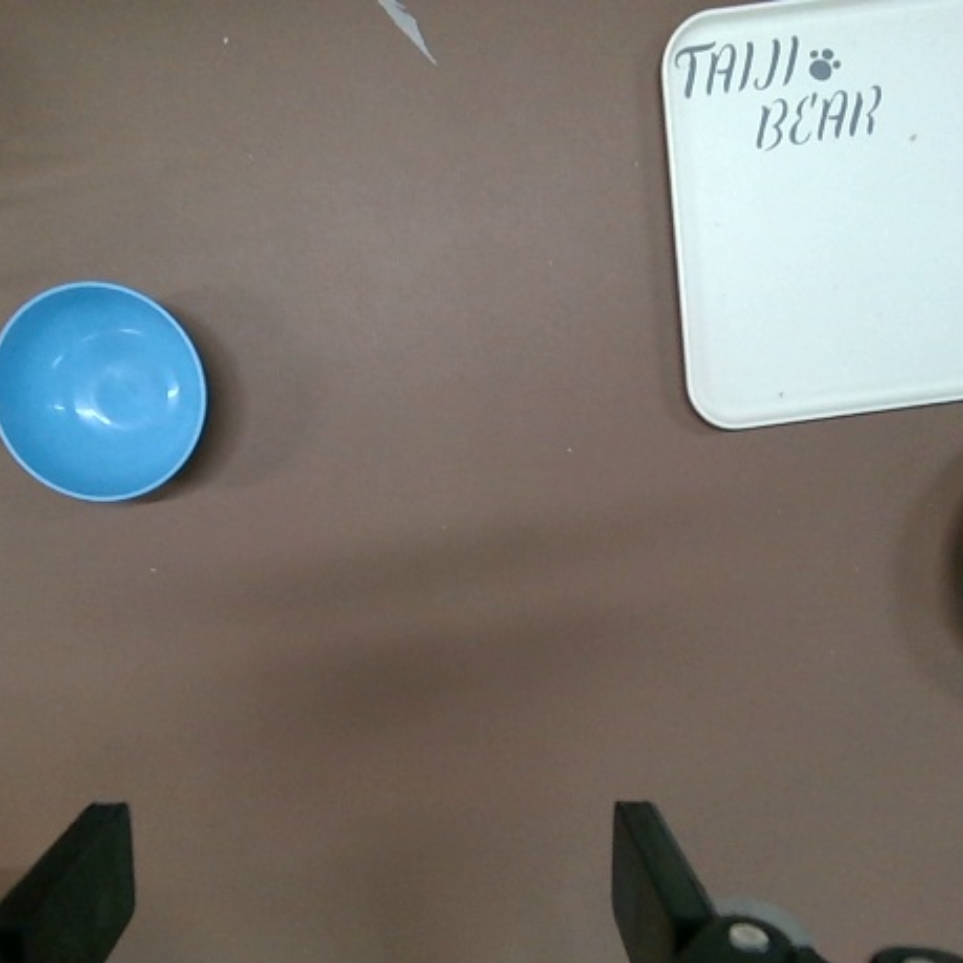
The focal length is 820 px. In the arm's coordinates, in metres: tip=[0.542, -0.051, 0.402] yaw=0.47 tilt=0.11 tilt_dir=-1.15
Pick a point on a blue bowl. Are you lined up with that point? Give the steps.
Blue bowl: pixel (95, 382)
Spot straight below the gripper: (414, 489)
Error right in the image ≈ -0.208 m
Error up in the image ≈ 0.079 m
Image right, in the arm's axes = (cos(yaw), sin(yaw)) = (cos(0.47), sin(0.47)) = (0.892, 0.453)
Image up, in the arm's axes = (-sin(yaw), cos(yaw)) = (-0.453, 0.892)
Move = error right · image right + error up · image up = -0.208 · (0.892, 0.453) + 0.079 · (-0.453, 0.892) = (-0.221, -0.024) m
Goal = tip + move = (0.542, -0.051) + (-0.221, -0.024) = (0.321, -0.075) m
Length of the move = √((-0.221)² + (-0.024)²) = 0.222 m
Lined up (within 0.02 m)? 0.222 ≥ 0.02, so no
